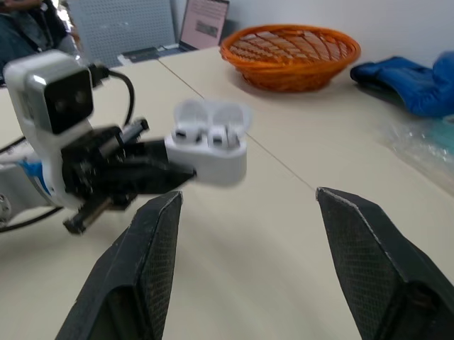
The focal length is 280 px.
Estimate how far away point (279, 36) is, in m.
0.695
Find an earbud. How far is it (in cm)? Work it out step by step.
Position in the image: (223, 137)
Opposite edges: (208, 137), (238, 137)
Size in the image = 238 - 208 = 30 px
Physical size ≈ 1.9 cm
Distance = focal length * physical size / size in the image = 280 * 1.9 / 30 = 17.7 cm
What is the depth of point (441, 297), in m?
0.055
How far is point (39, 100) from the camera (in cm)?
17.8
